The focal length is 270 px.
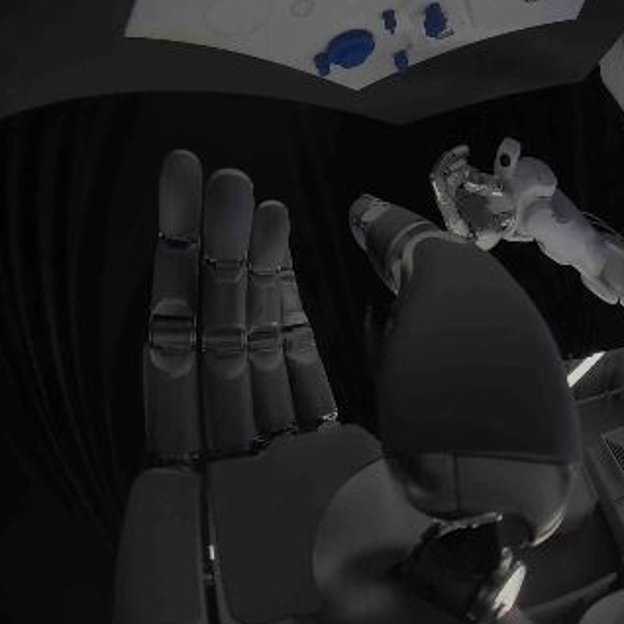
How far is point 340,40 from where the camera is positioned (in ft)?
0.79

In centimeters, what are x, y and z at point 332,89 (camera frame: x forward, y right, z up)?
(40.4, 3.1, 32.3)

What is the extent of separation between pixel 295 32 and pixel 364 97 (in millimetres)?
304

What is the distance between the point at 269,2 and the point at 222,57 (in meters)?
0.10

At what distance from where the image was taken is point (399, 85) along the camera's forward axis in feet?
1.40

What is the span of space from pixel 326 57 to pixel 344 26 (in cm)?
5.2

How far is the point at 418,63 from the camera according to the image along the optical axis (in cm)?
33.9

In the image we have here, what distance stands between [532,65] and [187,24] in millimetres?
623

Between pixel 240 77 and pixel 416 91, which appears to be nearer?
pixel 240 77

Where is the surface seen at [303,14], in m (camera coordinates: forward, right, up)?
(0.193, -0.016, 0.236)

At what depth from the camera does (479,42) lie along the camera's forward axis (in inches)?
10.20

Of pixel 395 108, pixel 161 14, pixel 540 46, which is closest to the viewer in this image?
pixel 161 14

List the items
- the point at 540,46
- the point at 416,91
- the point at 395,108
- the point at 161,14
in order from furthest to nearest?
the point at 395,108, the point at 416,91, the point at 540,46, the point at 161,14

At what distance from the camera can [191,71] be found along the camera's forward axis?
244 millimetres

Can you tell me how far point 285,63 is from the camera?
27.8 centimetres

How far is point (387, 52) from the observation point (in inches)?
11.36

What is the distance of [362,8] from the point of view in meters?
0.20

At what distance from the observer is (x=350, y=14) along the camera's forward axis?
203 mm

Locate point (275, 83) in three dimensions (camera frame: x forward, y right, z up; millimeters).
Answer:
(335, -62, 275)

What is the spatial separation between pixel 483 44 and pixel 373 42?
206 mm

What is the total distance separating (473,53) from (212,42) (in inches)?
16.35

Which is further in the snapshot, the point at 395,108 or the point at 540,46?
the point at 395,108
